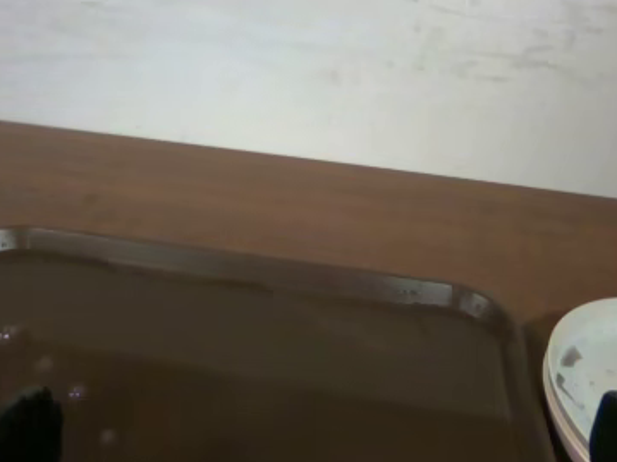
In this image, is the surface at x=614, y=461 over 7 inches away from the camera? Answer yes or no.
No.

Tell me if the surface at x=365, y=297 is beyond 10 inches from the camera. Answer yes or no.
Yes.

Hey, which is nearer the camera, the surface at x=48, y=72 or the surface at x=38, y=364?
The surface at x=38, y=364.

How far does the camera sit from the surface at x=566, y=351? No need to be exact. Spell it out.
Thirteen inches.

